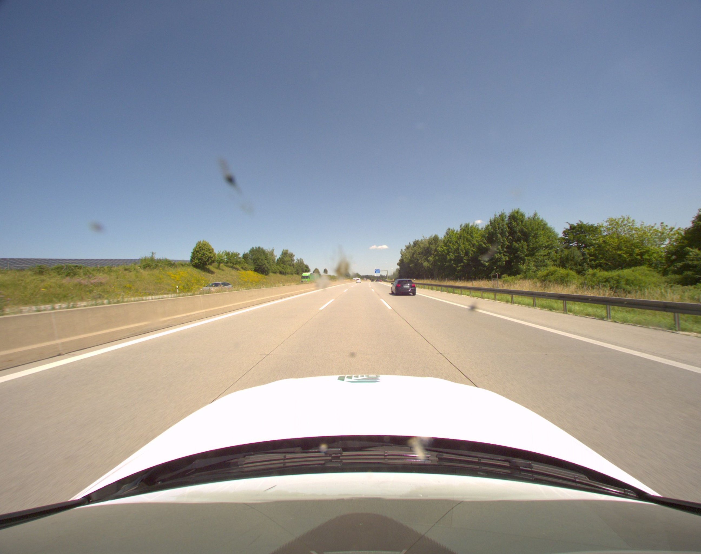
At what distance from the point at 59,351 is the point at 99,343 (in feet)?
2.71

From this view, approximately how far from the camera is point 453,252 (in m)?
49.0

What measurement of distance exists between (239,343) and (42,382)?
9.86 ft

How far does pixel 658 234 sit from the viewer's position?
1307 inches

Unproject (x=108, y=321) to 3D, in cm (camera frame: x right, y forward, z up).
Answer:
(-619, 657, -113)

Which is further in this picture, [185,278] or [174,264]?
[174,264]

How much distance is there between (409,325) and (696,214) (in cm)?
3497

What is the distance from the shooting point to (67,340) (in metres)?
5.59

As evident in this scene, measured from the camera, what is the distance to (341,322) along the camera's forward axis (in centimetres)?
918

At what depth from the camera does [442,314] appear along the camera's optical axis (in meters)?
10.6

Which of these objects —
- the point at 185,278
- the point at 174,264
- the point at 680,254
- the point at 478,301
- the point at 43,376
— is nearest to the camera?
the point at 43,376

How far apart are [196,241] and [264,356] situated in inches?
2570

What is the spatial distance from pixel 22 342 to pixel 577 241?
58230 millimetres

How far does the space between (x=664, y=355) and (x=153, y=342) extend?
11.0 meters

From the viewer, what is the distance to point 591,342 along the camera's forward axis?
597 cm

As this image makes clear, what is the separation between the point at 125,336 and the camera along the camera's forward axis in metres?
6.90

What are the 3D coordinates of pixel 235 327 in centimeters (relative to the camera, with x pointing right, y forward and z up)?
(-385, 839, -163)

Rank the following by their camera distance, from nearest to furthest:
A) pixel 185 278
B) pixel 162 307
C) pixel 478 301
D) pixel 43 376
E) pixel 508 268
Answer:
pixel 43 376
pixel 162 307
pixel 478 301
pixel 508 268
pixel 185 278

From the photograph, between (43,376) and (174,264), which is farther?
(174,264)

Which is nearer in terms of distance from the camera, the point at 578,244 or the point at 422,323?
the point at 422,323

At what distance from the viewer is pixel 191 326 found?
866 centimetres

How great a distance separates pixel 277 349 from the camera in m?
5.61

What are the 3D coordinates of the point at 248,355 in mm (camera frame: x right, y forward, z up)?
(-2120, 5211, -1570)
